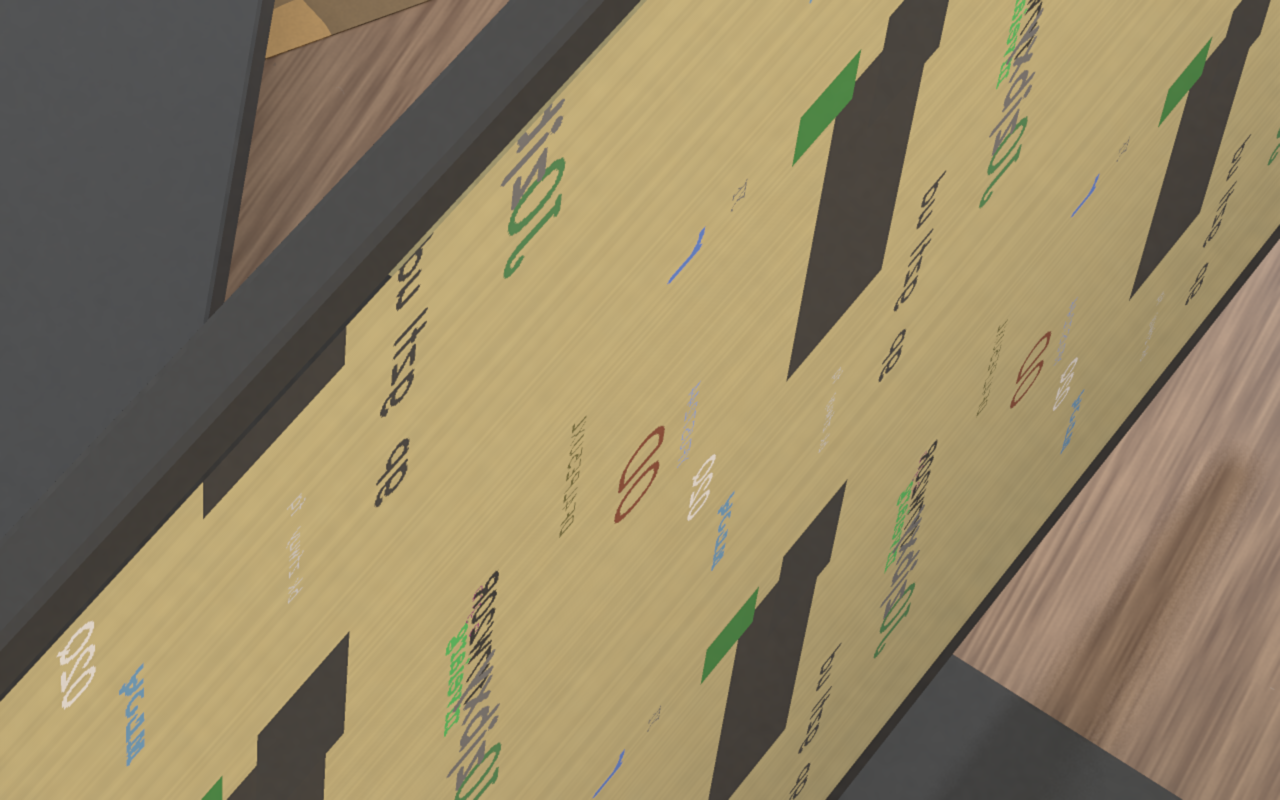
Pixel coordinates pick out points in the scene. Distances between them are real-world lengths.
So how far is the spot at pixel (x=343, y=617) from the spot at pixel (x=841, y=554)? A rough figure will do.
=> 21 cm.
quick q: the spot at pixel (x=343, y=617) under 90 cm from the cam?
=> Yes.
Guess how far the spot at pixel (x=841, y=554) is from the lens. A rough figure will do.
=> 76 cm.
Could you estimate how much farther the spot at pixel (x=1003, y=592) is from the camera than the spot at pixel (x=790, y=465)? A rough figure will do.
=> 28 cm.
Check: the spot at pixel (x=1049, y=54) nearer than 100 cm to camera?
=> Yes.
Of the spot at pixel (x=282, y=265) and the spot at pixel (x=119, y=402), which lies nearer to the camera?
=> The spot at pixel (x=282, y=265).
